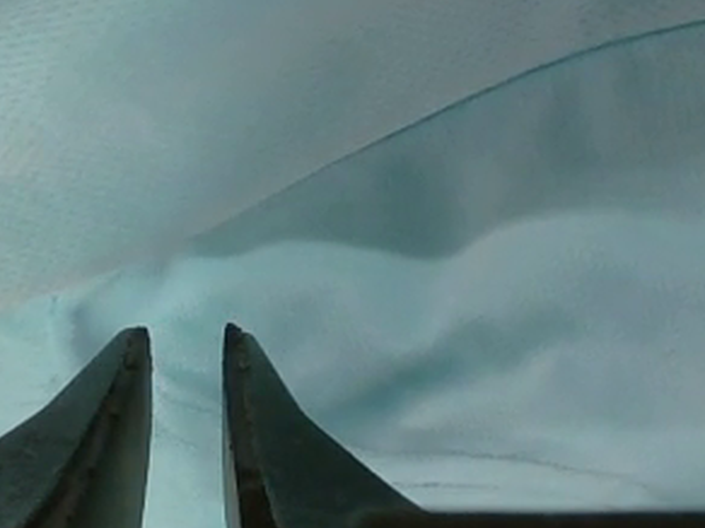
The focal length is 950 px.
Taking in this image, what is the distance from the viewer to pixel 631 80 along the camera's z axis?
15.9 cm

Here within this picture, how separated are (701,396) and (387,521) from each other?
0.606 feet

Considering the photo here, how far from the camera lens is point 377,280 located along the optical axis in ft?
0.596

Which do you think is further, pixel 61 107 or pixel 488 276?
pixel 488 276

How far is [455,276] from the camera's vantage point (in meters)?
0.183

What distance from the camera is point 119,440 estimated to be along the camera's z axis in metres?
0.105

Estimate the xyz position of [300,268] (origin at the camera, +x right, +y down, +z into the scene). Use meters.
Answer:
(-0.010, 0.001, 0.178)

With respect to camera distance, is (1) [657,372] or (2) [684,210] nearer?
(2) [684,210]

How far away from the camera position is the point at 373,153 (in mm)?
161

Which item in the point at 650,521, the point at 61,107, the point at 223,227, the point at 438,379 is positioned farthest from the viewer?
the point at 438,379

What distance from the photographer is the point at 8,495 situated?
3.21 inches

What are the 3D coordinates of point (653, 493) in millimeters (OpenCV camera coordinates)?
(65, 50, 221)

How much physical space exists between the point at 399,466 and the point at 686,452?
61 millimetres

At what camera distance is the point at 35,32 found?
13.4cm

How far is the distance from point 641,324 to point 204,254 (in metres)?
0.086

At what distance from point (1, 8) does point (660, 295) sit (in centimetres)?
13.0

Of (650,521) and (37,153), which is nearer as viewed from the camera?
(650,521)

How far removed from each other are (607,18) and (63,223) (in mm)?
91

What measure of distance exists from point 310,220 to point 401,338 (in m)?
0.035

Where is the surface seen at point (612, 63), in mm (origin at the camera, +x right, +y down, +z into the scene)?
(41, -32, 156)

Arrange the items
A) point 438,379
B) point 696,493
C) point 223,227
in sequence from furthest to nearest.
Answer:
point 696,493, point 438,379, point 223,227

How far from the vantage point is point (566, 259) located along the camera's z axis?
18.3 cm

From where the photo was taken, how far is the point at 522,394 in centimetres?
20.2
